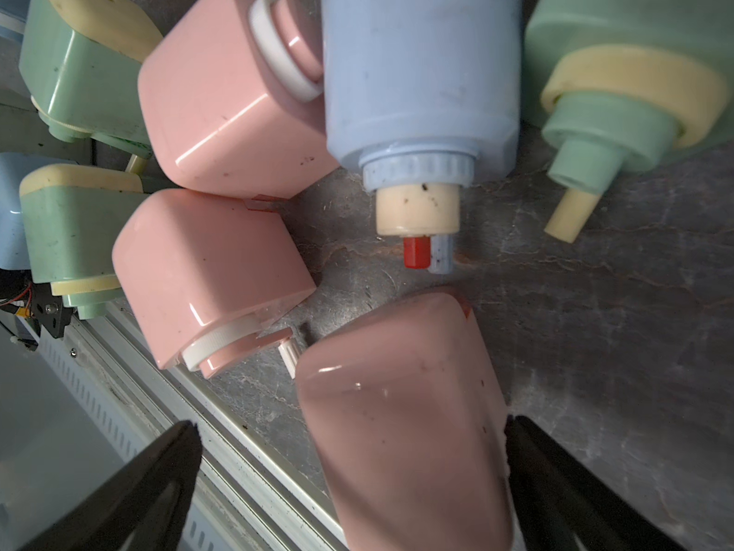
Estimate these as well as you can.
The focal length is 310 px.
Question: I want the depth gap: how far behind the surface at [433, 423] is the surface at [176, 101] (cm)? Digits only.
Answer: 2.9

Question: For this image, determine the depth of the surface at [306, 447]. (Unit: cm) Digits only.
Answer: 20.4

Question: Is the surface at [206, 320] further away from the camera than the surface at [173, 438]? True or false?
Answer: true

Question: camera to the surface at [427, 141] distance pls
(Unit: cm) Digits only.
Answer: 7.8

Question: Depth reading at the surface at [118, 443] (cm)? Digits only.
Answer: 29.5

Question: I want to know how far the surface at [427, 141] is from the surface at [306, 447]. (Unit: cm) Digits only.
Answer: 19.3

